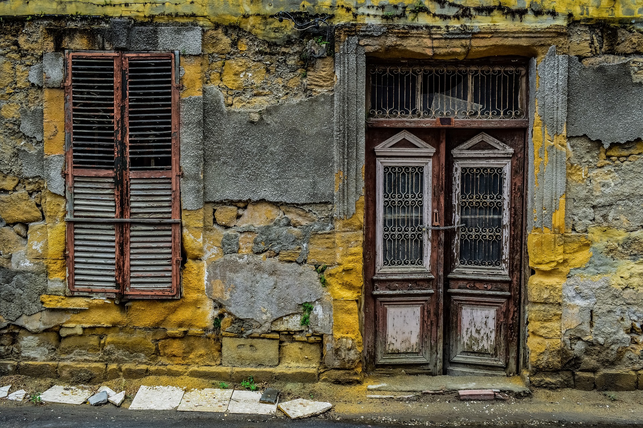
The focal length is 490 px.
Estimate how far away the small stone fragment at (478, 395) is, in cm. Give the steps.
Endpoints: (458, 394), (494, 394)
True span ≈ 29.4 cm
Span in pixels = 494 - 458 = 36 px
Distance = focal length · true span / span in pixels = 490 · 29.4 / 36 = 400.2 cm
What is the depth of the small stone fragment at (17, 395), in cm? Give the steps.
Endpoints: (7, 398), (26, 392)
True span ≈ 15.9 cm
Span in pixels = √((26 - 7)² + (398 - 392)²) = 20 px
Distance = focal length · true span / span in pixels = 490 · 15.9 / 20 = 389.6 cm
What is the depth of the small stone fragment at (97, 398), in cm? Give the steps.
Endpoints: (87, 400), (107, 392)
True span ≈ 16.7 cm
Span in pixels = √((107 - 87)² + (400 - 392)²) = 22 px
Distance = focal length · true span / span in pixels = 490 · 16.7 / 22 = 372.0 cm
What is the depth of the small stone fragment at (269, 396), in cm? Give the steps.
Endpoints: (259, 398), (277, 398)
True span ≈ 14.6 cm
Span in pixels = 277 - 259 = 18 px
Distance = focal length · true span / span in pixels = 490 · 14.6 / 18 = 397.4 cm
